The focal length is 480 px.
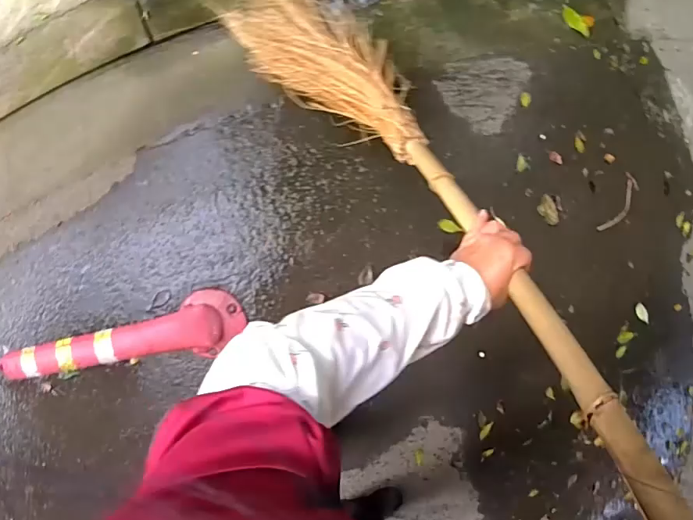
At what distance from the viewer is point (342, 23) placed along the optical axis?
1169 mm

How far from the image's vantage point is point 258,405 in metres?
0.275

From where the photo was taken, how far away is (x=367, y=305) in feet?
1.339

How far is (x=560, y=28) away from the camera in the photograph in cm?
133.7

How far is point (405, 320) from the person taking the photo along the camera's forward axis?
42.3cm

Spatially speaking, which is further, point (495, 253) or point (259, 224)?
point (259, 224)

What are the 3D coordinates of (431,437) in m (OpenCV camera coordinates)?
(0.241, 0.496, 1.279)

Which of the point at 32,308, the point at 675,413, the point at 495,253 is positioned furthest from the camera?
the point at 675,413

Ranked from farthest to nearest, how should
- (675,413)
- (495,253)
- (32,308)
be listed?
(675,413)
(32,308)
(495,253)

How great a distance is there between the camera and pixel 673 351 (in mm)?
1399

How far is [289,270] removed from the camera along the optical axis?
4.058 ft

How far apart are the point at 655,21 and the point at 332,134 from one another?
1354 millimetres

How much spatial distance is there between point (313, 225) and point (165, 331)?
0.466m

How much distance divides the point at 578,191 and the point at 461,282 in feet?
3.528

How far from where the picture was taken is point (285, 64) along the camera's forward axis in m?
1.165

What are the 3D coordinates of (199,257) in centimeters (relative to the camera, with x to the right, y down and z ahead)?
(-38.4, -1.1, 122.3)

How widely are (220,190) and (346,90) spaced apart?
0.443m

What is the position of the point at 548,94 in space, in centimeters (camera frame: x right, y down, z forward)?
(62.2, -52.8, 134.5)

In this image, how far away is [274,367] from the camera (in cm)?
31.9

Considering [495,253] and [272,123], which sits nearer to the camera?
[495,253]

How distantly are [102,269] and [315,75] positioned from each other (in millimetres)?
761

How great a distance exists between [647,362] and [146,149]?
170.1cm
